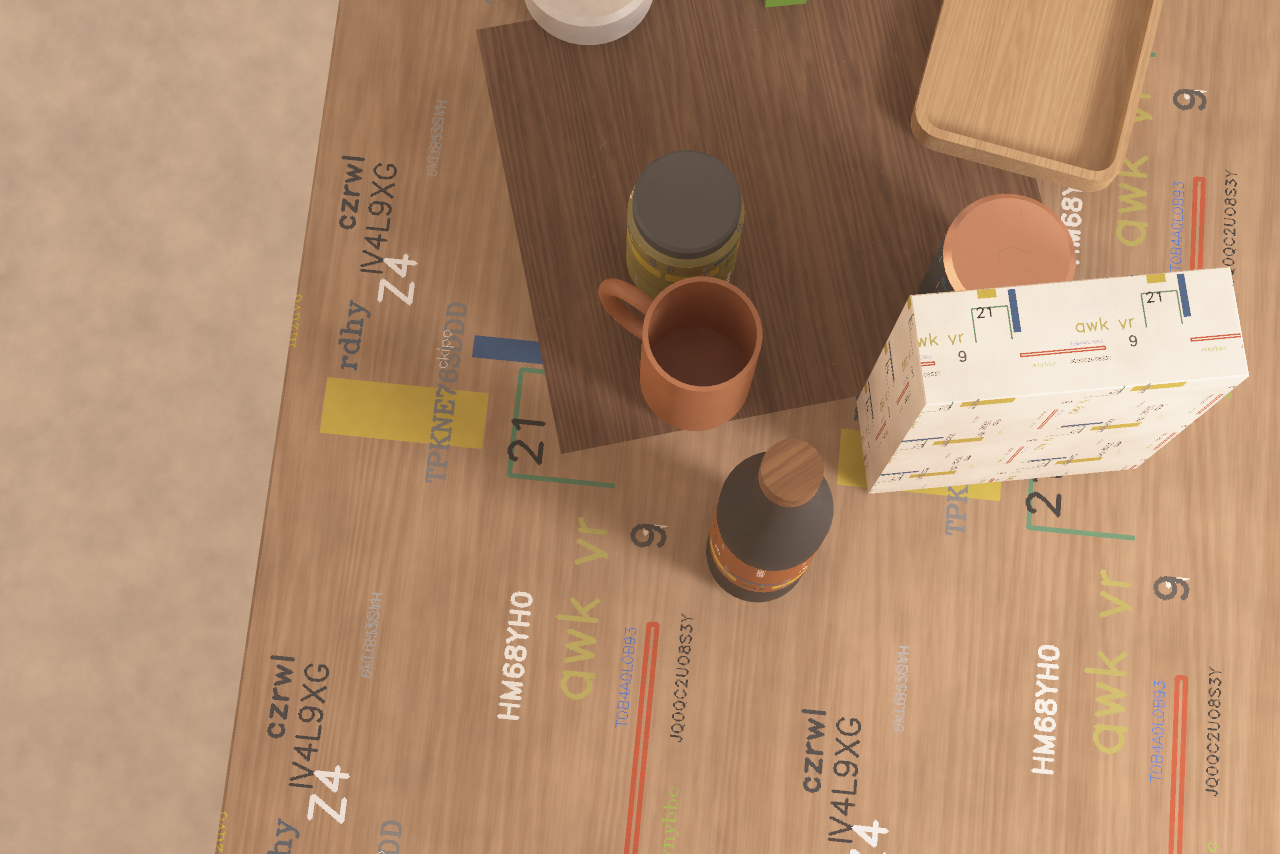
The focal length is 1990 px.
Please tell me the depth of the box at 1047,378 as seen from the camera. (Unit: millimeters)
975

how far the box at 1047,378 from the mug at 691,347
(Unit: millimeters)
280

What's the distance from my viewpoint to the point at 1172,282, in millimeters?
988

